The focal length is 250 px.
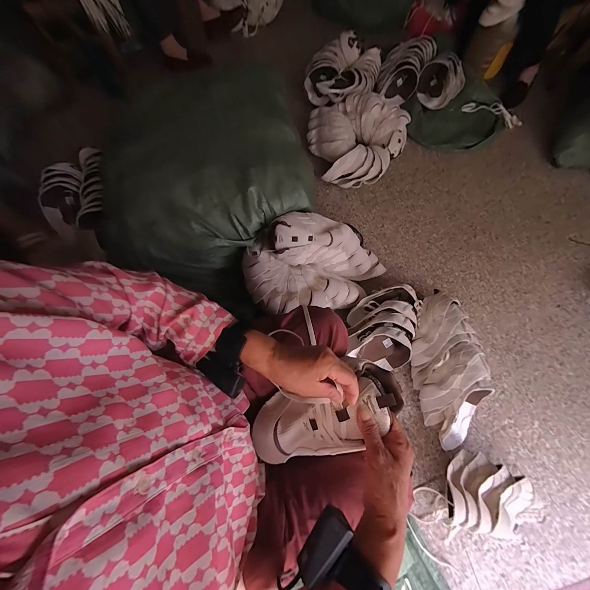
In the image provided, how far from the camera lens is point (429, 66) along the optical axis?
3.855ft

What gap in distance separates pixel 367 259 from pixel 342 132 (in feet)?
1.728

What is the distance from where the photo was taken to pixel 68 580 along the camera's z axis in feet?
0.446

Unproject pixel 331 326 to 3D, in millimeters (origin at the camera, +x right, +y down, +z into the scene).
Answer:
(63, 54, 442)

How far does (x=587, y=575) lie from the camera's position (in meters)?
0.678

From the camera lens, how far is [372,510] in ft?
0.976

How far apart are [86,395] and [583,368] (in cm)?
131.7

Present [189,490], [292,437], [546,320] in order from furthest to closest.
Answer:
[546,320], [292,437], [189,490]

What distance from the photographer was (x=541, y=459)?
2.505ft

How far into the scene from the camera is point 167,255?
72.4 centimetres

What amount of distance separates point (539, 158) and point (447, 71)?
0.571 m

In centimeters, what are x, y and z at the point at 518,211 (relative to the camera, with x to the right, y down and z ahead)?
(93.9, -35.1, 107.2)

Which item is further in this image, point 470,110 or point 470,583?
point 470,110

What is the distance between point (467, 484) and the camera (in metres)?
0.613

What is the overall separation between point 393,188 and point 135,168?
939mm

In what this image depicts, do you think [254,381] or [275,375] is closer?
[275,375]

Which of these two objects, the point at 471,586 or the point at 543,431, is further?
the point at 543,431

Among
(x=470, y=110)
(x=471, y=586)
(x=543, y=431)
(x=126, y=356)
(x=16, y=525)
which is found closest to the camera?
(x=16, y=525)

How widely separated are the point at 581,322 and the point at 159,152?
1.505 m

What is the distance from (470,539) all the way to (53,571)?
38.31 inches

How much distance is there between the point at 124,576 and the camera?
0.514 feet

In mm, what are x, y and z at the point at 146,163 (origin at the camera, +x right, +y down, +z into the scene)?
(-405, -357, 694)

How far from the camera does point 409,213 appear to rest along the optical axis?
41.10 inches
